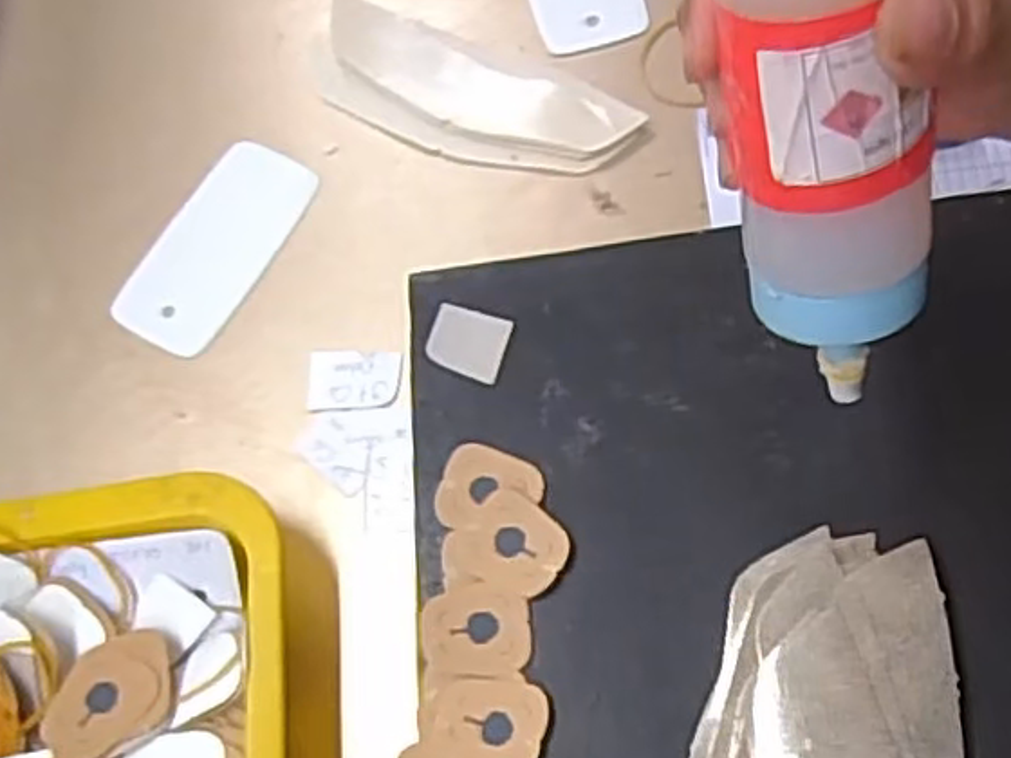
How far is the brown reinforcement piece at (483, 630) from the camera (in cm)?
39.9
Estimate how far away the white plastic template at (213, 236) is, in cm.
50.3
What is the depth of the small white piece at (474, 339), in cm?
44.5
